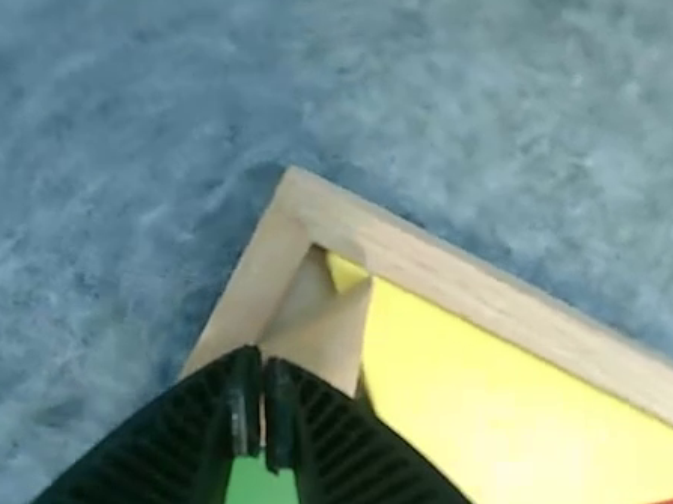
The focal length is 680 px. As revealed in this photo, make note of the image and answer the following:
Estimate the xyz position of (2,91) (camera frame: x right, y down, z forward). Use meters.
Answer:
(-0.060, -0.029, 0.120)

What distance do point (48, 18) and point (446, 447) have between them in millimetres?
108

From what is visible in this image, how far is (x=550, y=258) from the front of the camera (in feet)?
0.43

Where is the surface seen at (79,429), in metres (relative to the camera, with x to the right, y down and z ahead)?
(-0.055, 0.038, 0.144)

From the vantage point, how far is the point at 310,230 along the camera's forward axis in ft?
0.40

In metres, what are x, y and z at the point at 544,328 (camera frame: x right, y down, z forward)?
(0.038, 0.014, 0.127)

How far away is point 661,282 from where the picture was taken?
13.4 cm

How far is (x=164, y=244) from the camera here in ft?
0.43

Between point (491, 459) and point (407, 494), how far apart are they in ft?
0.17

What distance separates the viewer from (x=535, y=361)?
130 mm

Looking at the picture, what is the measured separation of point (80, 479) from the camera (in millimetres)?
90

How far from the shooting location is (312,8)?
0.382 ft

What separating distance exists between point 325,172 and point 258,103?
1.8cm

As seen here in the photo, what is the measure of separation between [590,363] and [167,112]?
0.299 feet

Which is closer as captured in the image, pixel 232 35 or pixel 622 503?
pixel 232 35

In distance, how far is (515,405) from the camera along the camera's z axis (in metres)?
0.13

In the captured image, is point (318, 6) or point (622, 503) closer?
point (318, 6)

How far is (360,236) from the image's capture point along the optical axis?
0.398 ft

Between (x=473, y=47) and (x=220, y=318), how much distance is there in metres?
0.07

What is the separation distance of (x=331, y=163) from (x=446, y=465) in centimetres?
6.4
